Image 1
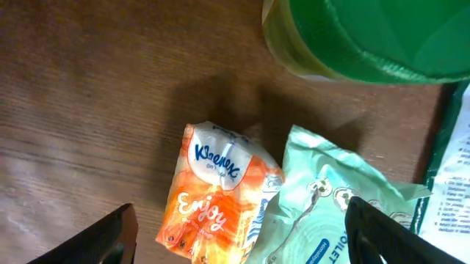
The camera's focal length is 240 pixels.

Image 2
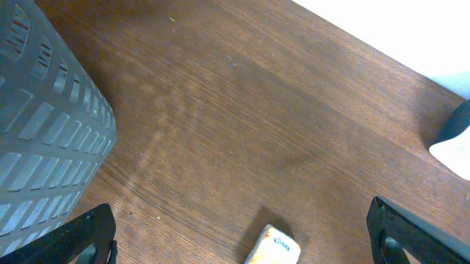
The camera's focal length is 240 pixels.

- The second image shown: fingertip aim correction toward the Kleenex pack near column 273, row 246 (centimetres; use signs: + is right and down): [+5, +19]
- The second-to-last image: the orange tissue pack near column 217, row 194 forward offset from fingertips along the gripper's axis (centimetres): 3
